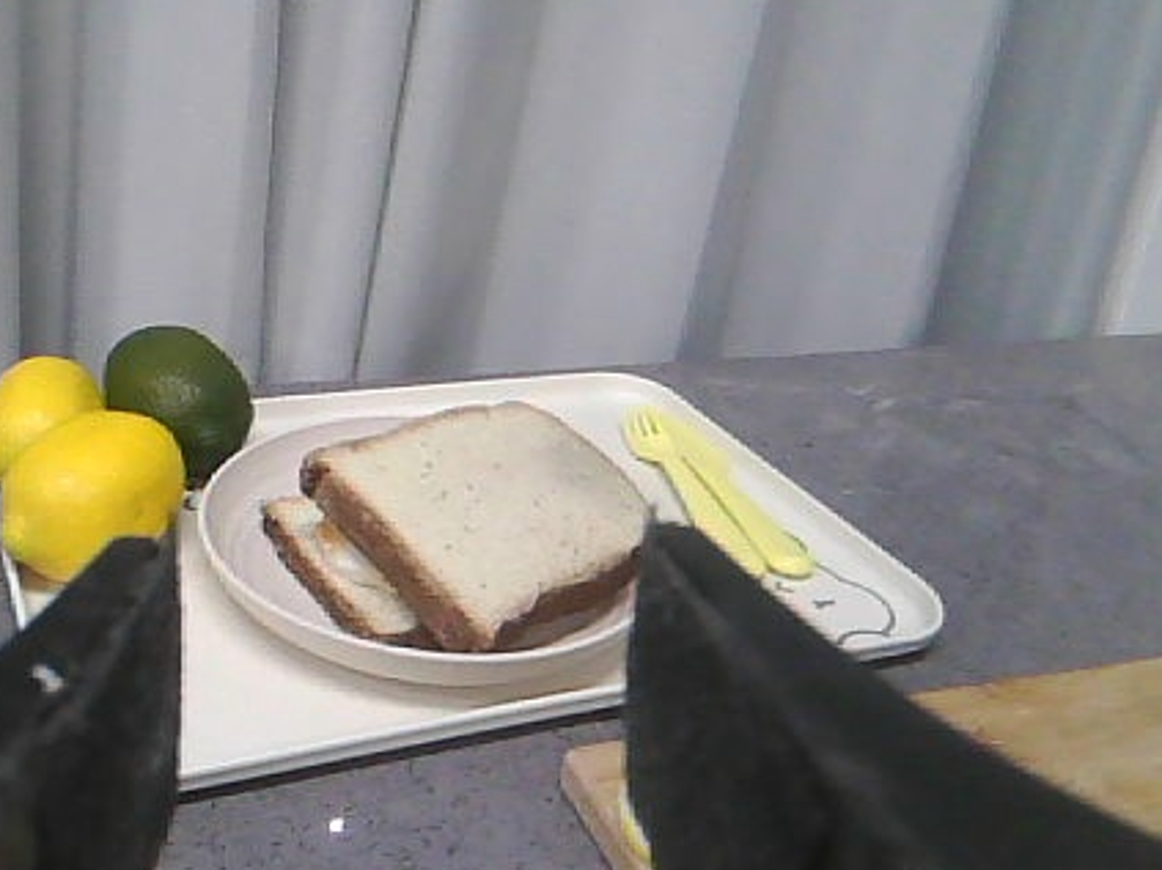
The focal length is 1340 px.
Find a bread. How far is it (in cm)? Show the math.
Pixel: (487, 511)
Opposite edges: (409, 423), (576, 609)
Size in pixels = √((576 - 409)² + (609 - 423)²) = 250 px
True size ≈ 10.5 cm
Depth = focal length · true size / size in pixels = 1340 · 10.5 / 250 = 56.3 cm
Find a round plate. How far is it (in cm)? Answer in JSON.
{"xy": [262, 473], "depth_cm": 61.8}
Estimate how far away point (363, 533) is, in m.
0.52
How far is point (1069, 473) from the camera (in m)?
0.74
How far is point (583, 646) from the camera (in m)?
0.50
